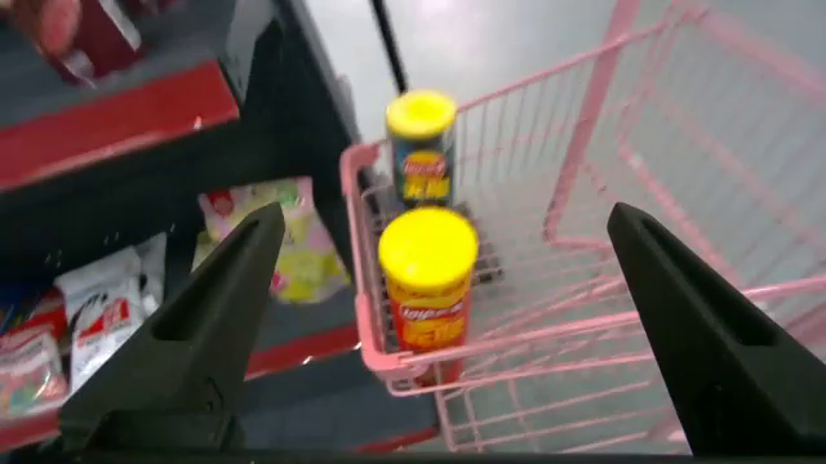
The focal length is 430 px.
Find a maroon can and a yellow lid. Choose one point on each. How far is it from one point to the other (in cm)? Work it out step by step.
Maroon can: at (84, 34), depth ≈ 29.2 cm
Yellow lid: at (429, 242), depth ≈ 29.1 cm
Offset in the image plane ≈ 27.9 cm
Depth offset = 29.2 − 29.1 = 0.1 cm
Total distance = √(offset in the image plane² + depth offset²) = √(27.9² + 0.1²) = 27.9 cm
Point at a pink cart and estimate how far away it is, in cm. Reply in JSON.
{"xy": [675, 152], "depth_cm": 135.6}
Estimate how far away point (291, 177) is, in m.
0.779
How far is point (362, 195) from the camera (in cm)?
53.2
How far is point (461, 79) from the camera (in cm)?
200.6
